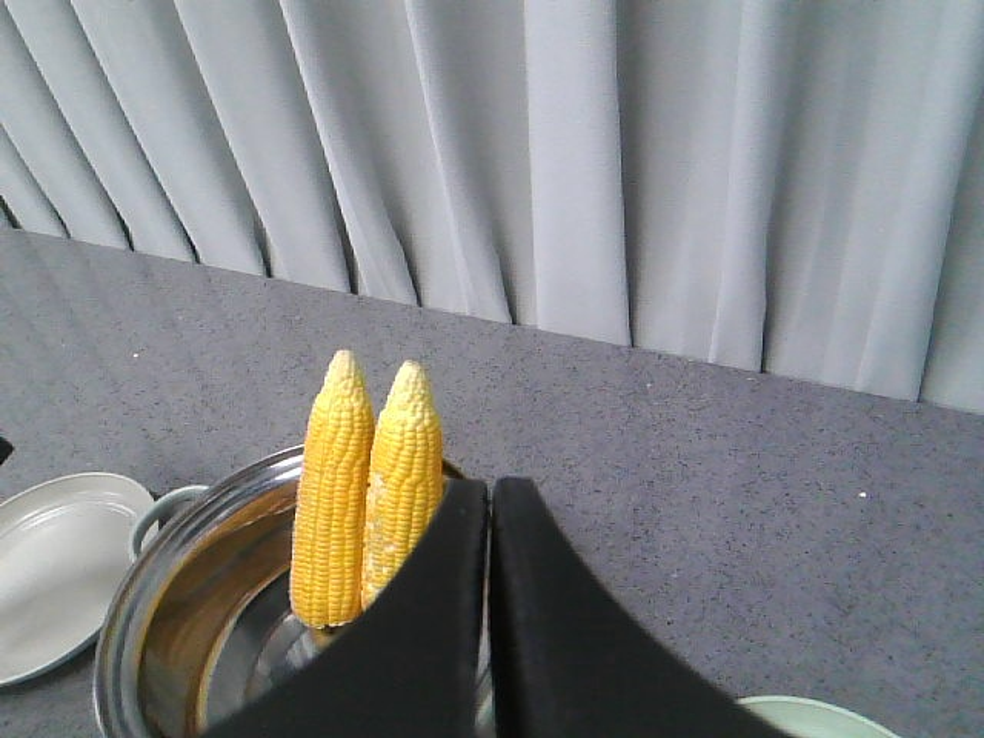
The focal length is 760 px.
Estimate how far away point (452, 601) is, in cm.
8.0
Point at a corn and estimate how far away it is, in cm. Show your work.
Pixel: (329, 518)
Endpoints: (323, 625), (342, 351)
Span in the image = √((342 - 323)² + (625 - 351)²) = 275 px
Physical span ≈ 17.8 cm
Distance from the camera = focal length · physical span / span in the image = 760 · 17.8 / 275 = 49.2 cm
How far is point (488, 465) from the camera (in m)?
0.678
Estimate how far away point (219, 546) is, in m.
0.505
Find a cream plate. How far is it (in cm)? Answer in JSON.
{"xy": [66, 526], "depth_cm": 67.7}
